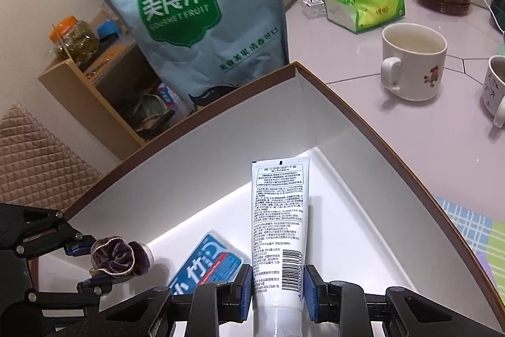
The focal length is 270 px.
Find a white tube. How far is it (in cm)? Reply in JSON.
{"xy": [280, 182], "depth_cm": 16.9}
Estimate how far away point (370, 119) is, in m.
0.310
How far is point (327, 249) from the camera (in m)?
0.249
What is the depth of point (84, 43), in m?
0.601
